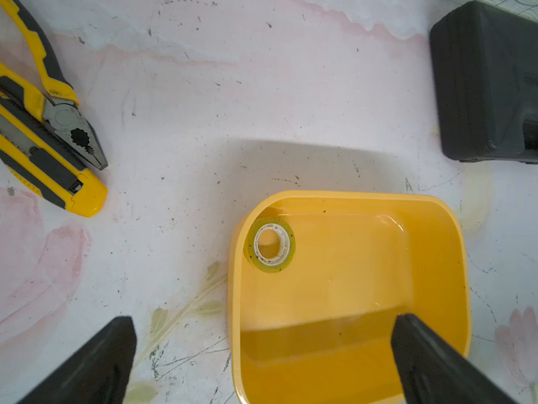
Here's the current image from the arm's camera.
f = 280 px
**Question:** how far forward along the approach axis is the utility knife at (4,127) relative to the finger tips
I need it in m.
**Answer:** Looks like 0.131 m.

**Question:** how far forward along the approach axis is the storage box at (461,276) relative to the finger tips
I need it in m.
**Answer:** Looks like 0.144 m.

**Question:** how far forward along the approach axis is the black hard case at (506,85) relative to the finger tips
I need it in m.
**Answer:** Looks like 0.295 m.

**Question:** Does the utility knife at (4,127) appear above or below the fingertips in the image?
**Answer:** In the image, the utility knife at (4,127) is above the fingertips.

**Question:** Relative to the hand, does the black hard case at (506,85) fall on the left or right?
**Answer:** It's right for the black hard case at (506,85).

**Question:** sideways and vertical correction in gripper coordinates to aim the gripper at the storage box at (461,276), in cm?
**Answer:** The gripper should go 20.0 cm to the right and 12.4 cm down.

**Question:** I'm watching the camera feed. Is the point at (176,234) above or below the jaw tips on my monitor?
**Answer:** In the image, the point at (176,234) is above the jaw tips.

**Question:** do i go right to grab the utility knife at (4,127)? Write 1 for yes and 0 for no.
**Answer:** 0

